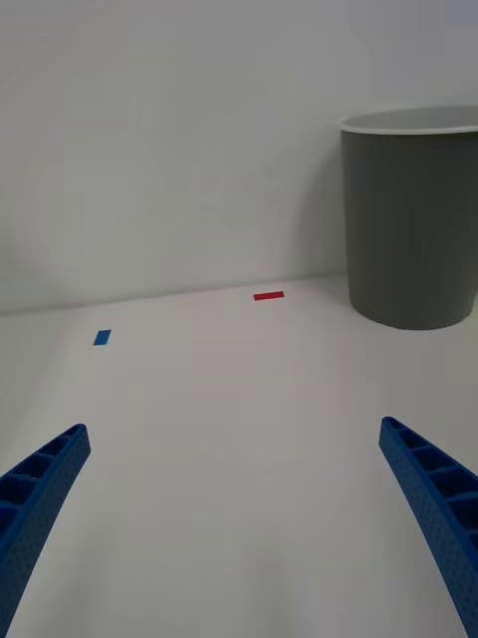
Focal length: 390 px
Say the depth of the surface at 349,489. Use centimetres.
Roughly 31.1 centimeters
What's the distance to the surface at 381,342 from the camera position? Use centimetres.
Roughly 46.9 centimeters
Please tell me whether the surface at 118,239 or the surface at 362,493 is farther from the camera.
The surface at 118,239
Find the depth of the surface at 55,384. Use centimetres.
Roughly 46.8 centimeters
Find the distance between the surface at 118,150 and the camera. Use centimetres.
Roughly 50.7 centimeters
